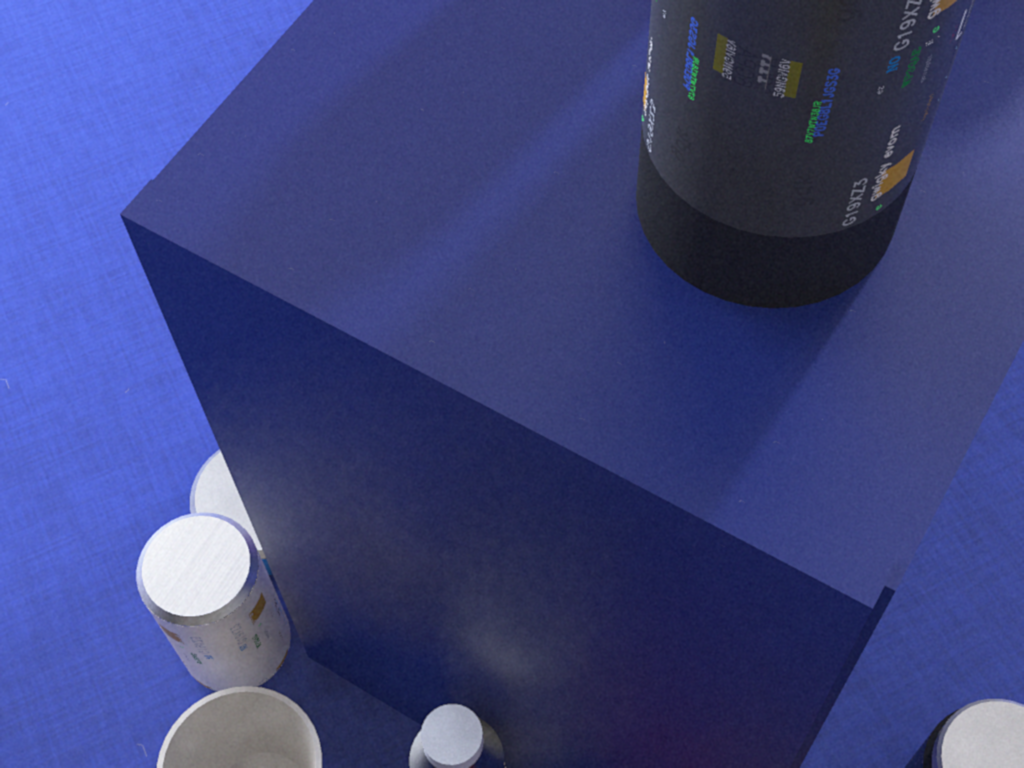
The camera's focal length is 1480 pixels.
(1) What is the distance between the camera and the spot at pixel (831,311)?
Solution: 48.0 centimeters.
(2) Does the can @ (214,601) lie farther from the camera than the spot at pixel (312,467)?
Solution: Yes.
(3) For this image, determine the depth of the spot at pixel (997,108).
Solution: 52.0 centimeters.
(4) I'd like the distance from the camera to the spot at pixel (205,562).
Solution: 79.9 centimeters.
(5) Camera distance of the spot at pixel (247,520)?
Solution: 90.6 centimeters.
